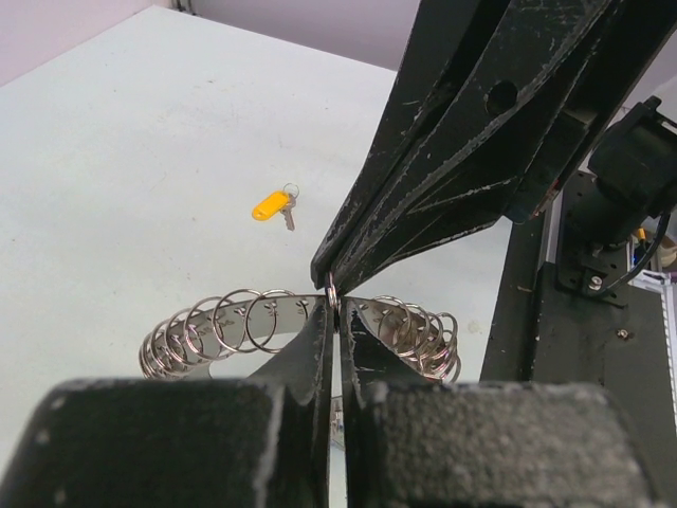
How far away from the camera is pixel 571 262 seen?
16.93 inches

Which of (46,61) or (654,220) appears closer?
(654,220)

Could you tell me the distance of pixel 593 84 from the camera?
126mm

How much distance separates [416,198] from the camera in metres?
0.130

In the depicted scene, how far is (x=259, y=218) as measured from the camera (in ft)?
1.475

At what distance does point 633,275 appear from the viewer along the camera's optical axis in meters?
0.408

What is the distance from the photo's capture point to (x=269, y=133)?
546 mm

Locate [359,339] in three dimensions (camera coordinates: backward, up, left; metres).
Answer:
(-0.101, -0.020, -0.004)

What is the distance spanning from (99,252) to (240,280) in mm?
146

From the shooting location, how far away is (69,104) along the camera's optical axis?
0.554m

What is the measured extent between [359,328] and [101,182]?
0.467 m

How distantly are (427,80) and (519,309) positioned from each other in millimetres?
343

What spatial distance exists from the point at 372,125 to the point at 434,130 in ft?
1.572

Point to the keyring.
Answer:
(227, 319)

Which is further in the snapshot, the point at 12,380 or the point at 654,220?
the point at 654,220

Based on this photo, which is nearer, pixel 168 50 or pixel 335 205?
pixel 335 205

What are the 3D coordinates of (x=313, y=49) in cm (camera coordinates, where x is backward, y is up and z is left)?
(-69.8, 35.3, 4.9)

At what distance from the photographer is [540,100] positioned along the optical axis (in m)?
0.125
